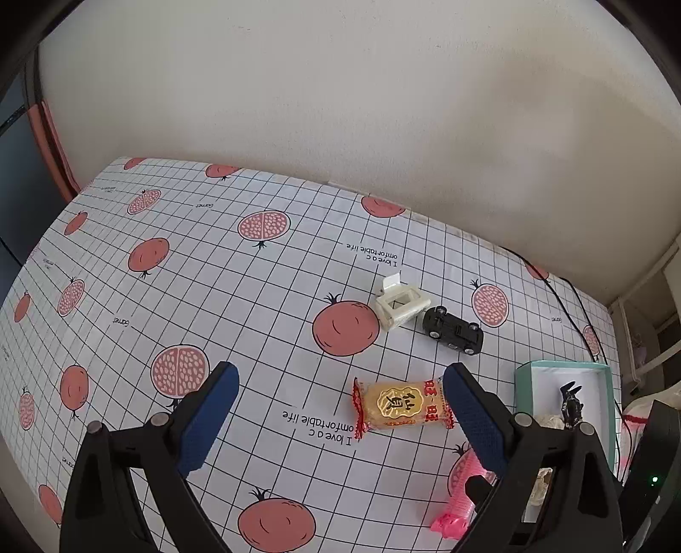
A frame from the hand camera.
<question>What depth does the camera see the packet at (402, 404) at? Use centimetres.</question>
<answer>~21.0 cm</answer>
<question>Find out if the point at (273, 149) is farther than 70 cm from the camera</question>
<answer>no</answer>
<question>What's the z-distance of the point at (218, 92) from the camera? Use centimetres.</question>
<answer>~34.9 cm</answer>
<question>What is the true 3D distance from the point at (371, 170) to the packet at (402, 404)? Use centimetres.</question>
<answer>~38.1 cm</answer>
